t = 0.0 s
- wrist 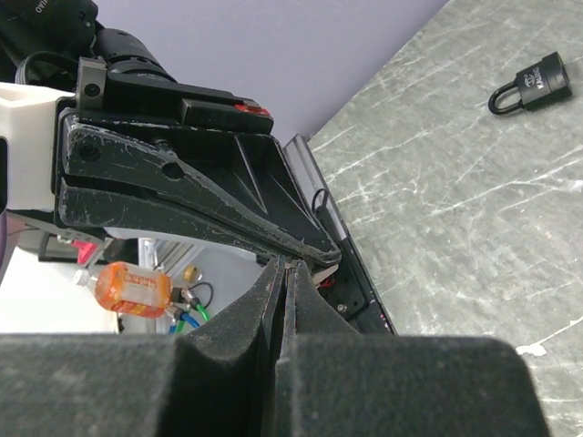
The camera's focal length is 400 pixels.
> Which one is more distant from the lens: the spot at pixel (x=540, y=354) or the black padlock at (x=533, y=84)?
The black padlock at (x=533, y=84).
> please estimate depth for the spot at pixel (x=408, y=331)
About 19.0 in.
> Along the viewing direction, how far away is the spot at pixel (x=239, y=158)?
About 7.8 in.
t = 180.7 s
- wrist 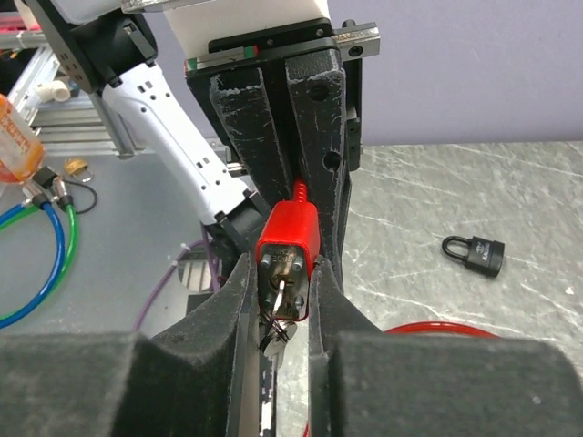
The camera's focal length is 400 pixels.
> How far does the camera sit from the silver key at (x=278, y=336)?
About 5.2 in.
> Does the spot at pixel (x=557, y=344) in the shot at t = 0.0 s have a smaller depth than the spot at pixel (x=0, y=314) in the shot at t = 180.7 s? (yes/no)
Yes.
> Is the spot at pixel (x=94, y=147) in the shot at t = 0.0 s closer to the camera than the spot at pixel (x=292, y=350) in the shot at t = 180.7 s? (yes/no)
Yes.
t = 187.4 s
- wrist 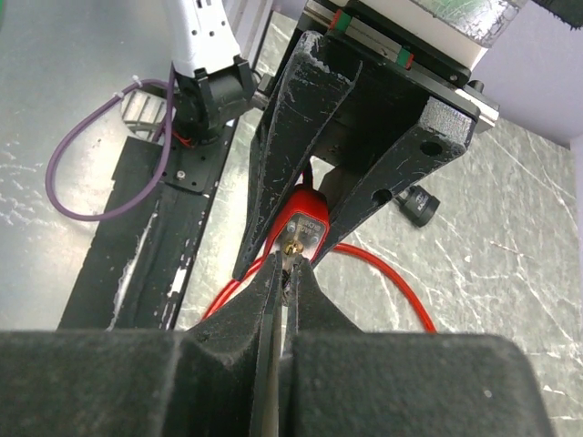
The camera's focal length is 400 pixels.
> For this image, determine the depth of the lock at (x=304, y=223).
About 6.2 in.
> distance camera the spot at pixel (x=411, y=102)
About 5.4 in.
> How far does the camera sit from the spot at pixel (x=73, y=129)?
About 19.9 in.
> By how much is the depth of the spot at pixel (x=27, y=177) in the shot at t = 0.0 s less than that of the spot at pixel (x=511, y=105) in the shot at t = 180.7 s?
22.0 in.
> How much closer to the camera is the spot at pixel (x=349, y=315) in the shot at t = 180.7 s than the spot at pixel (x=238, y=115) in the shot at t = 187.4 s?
15.2 in.
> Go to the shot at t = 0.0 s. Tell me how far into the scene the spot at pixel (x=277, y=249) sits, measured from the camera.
About 7.1 in.
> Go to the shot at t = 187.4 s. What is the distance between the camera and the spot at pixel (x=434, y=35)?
About 5.0 in.
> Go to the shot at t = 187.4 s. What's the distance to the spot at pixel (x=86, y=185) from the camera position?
About 19.7 in.
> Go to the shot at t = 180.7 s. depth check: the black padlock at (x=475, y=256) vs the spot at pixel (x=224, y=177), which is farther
The black padlock at (x=475, y=256).
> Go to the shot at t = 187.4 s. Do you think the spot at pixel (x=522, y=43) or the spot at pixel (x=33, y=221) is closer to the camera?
The spot at pixel (x=33, y=221).
